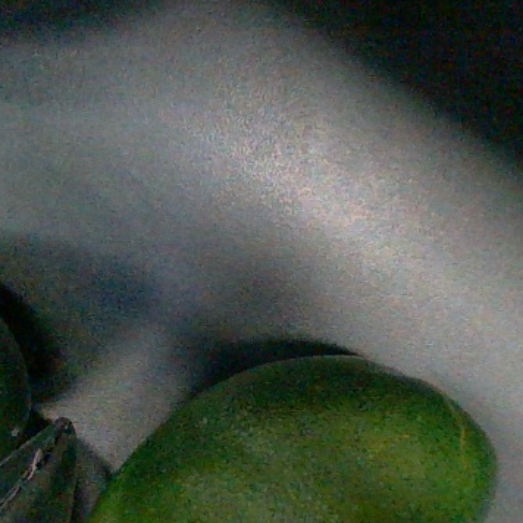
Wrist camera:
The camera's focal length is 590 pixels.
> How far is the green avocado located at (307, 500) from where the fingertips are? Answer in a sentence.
Right now, the green avocado located at (307, 500) is 9 mm from the gripper tips.
